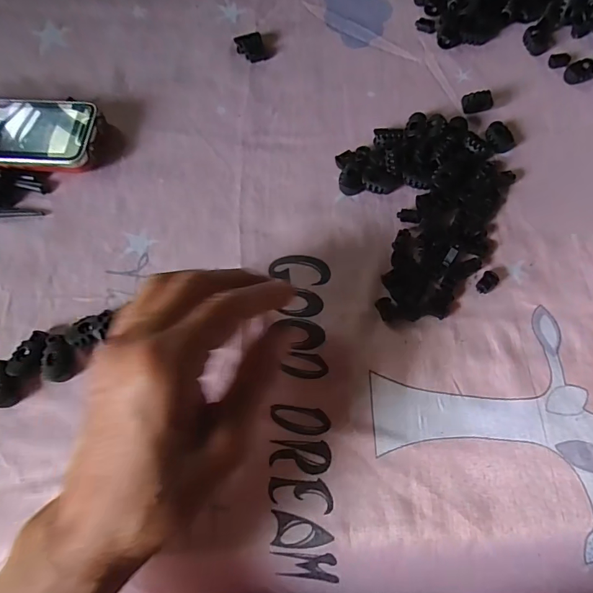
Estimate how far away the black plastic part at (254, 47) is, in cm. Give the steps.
Edge pixels: (237, 52), (265, 44)
Real size ≈ 2.4 cm
Apparent size = sqrt((265 - 237)^2 + (52 - 44)^2) = 29 px
Focal length ≈ 410 px
Depth = focal length * real size / apparent size = 410 * 2.4 / 29 = 33.9 cm
